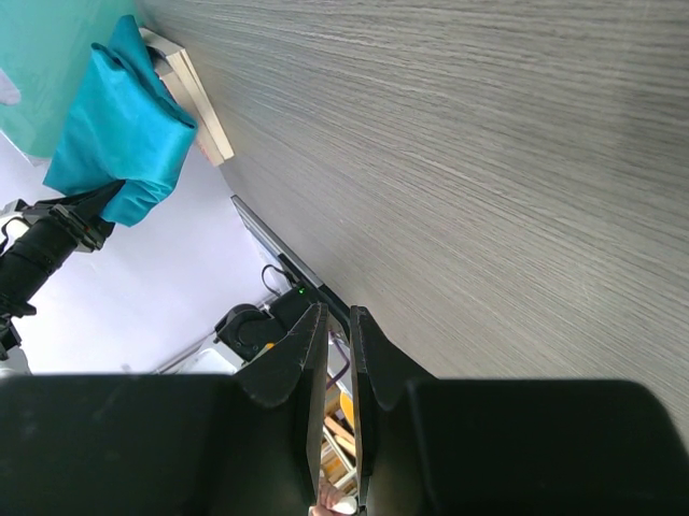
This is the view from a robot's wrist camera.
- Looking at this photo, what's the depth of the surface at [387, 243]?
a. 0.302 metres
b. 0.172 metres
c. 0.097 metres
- a
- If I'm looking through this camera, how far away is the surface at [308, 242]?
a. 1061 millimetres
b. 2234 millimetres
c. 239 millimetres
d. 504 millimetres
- d
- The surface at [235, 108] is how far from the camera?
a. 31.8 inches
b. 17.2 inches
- b
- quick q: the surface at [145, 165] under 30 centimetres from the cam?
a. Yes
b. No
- b
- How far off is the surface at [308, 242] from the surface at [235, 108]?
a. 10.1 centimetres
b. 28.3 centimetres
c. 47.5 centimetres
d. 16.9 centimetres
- d
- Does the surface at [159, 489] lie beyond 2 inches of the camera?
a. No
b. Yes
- a
